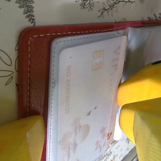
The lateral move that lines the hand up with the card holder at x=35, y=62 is 2.3 centimeters left.
